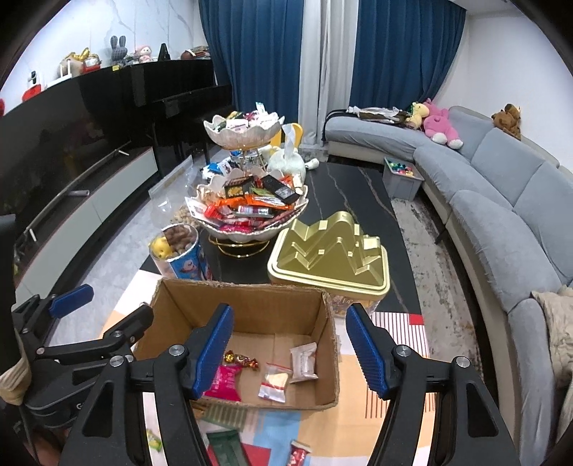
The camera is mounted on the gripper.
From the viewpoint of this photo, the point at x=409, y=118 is 169.8cm away.
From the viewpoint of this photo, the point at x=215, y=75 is 193.6cm away.
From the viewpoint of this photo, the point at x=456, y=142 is 141.9cm away.
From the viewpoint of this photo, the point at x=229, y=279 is 47.1cm away.
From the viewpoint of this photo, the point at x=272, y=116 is 49.4cm away.
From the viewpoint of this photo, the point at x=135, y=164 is 117.1cm away.
